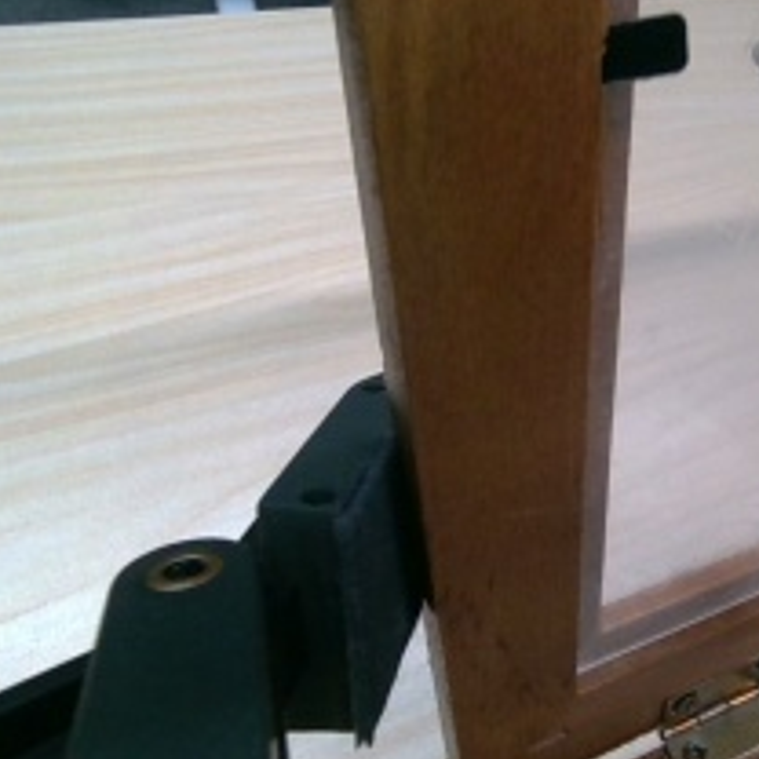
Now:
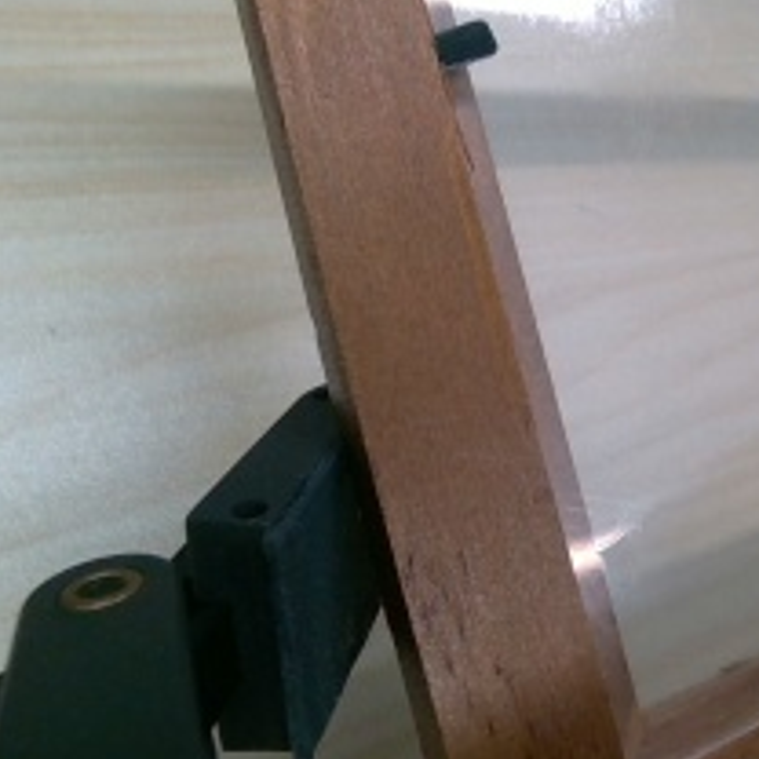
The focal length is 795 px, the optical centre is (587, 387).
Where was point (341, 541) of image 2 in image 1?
on the gripper
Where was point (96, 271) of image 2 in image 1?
[218, 435]
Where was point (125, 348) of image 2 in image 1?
[239, 480]
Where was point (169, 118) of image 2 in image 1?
[259, 332]
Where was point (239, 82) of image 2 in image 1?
[302, 299]
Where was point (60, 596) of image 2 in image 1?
on the gripper
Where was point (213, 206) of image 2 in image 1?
[290, 381]
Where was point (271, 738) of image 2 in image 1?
on the gripper
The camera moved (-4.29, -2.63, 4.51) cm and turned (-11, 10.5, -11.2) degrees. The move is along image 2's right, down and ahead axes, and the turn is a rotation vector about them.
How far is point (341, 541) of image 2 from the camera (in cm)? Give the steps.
In image 1: it moves with the camera, so can't triangulate
Depth by eye ≈ 7.5 cm
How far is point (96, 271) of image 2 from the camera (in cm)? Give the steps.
In image 1: (218, 435)
Lens distortion: small
With the camera's turn undone = (218, 435) rotated by (11, -10.5, 11.2) degrees = (27, 181)
Disparity in y = 181 − 271 = -90 px
Pixels from centre = 181 − 387 = -206 px
Depth = (focal length × move down − pixels from centre × move ahead) ÷ disparity = (795 × (-2.63) − (-206) × 4.51) ÷ (-90) = (-2090.85 − (-929.06)) ÷ (-90) = -1161.79 ÷ (-90) = 12.9 cm
